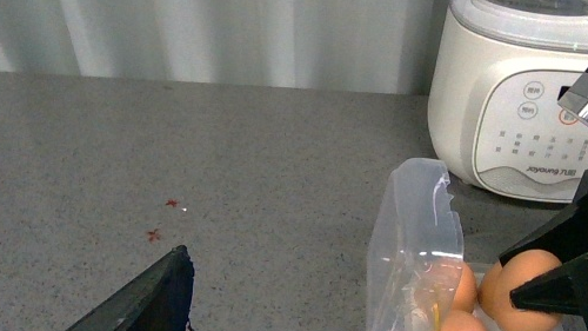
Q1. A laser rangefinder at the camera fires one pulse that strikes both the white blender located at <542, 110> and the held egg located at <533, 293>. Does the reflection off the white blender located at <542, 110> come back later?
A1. Yes

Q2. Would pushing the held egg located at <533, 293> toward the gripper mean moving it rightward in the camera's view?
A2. No

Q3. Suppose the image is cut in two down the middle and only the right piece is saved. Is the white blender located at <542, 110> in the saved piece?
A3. Yes

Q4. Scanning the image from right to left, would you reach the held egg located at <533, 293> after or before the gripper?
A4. Before

